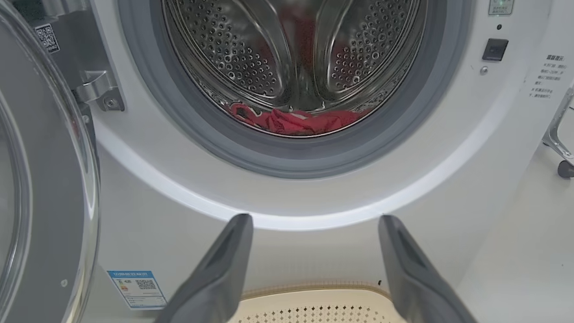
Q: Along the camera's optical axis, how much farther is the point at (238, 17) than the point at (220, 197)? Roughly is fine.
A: 21 centimetres.
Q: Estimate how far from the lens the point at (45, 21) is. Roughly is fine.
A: 24 centimetres.
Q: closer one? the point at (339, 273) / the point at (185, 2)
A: The point at (339, 273).
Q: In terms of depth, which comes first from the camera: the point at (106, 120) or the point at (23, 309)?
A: The point at (23, 309).
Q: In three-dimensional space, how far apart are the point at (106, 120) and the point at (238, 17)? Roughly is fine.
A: 36 centimetres.
